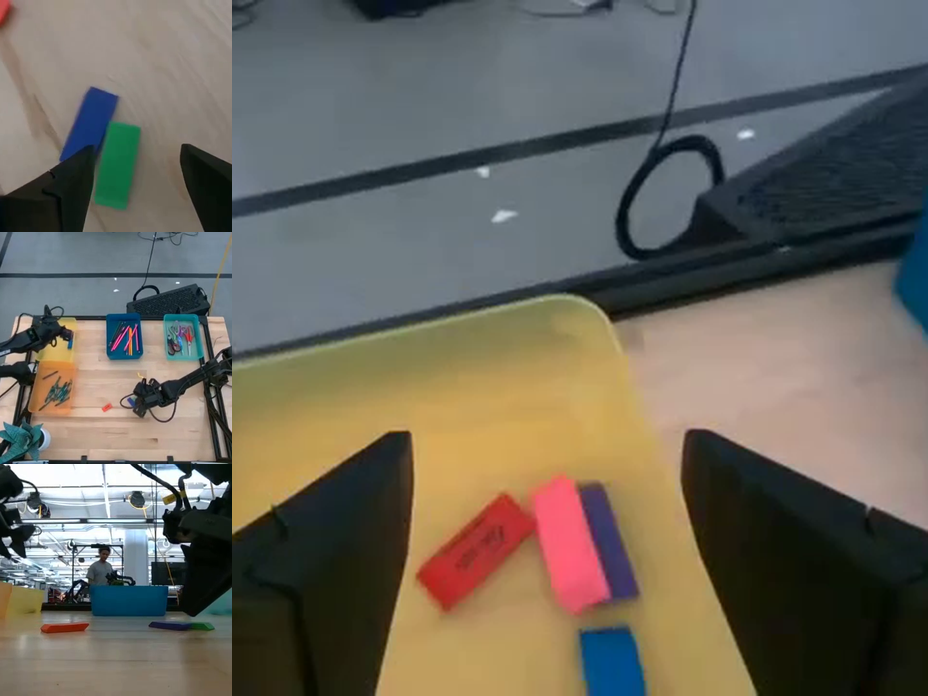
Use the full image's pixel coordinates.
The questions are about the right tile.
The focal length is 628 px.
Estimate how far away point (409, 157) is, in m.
1.67
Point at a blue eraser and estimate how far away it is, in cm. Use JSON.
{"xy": [607, 660], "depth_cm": 22.3}
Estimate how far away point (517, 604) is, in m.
0.24
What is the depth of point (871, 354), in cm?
30.1
